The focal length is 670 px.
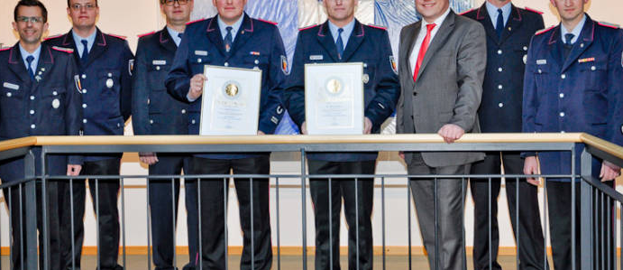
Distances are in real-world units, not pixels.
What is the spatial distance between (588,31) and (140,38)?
2650 millimetres

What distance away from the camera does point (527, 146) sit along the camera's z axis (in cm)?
285

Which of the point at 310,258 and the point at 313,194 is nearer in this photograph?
the point at 313,194

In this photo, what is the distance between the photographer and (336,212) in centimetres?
380

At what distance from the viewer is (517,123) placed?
3.85m

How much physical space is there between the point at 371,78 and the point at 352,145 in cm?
87

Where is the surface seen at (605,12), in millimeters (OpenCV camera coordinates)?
(2189, -913, 5010)

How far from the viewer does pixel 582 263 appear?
2.87 meters

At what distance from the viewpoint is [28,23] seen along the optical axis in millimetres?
4037

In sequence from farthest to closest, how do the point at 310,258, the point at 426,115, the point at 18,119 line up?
the point at 310,258, the point at 18,119, the point at 426,115

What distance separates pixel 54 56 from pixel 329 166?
5.96 feet

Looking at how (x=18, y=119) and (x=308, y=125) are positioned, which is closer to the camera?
(x=308, y=125)

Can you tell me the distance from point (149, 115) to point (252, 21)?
2.90ft

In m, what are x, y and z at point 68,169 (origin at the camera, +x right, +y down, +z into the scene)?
(-1.45, 0.21, 4.03)

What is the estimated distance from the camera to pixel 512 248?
5.24 meters

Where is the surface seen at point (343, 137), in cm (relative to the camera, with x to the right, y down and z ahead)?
(14, 1, 292)

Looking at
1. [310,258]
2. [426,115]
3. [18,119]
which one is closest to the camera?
[426,115]

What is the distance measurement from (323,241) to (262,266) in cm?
41

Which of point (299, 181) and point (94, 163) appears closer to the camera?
point (94, 163)

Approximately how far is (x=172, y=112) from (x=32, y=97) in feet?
2.66

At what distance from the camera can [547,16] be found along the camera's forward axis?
201 inches

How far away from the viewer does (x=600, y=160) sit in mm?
3282

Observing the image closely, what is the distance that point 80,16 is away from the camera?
4.25 meters
